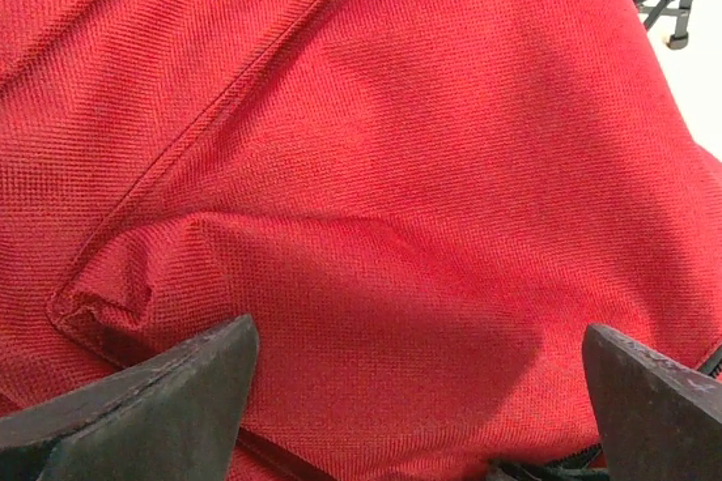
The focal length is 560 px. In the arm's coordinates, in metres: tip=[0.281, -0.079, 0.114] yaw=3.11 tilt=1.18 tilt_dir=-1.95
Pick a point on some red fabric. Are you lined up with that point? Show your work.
Red fabric: at (348, 141)
Where the gripper would land if lowered straight down: (382, 339)
Gap right in the picture: about -0.009 m
Gap up in the picture: about 0.060 m
Picture right, in the arm's axes = (cos(yaw), sin(yaw)) = (cos(3.11), sin(3.11)) = (-1.000, 0.032)
Picture up, in the arm's axes = (-sin(yaw), cos(yaw)) = (-0.032, -1.000)
Move = gap right * picture right + gap up * picture up = -0.009 * (-1.000, 0.032) + 0.060 * (-0.032, -1.000) = (0.007, -0.060) m
New position = tip + move = (0.281, -0.079) + (0.007, -0.060) = (0.288, -0.139) m
Length of the move = sqrt(0.007^2 + (-0.060)^2) = 0.060 m
Lined up (within 0.02 m)? 0.060 >= 0.02, so no
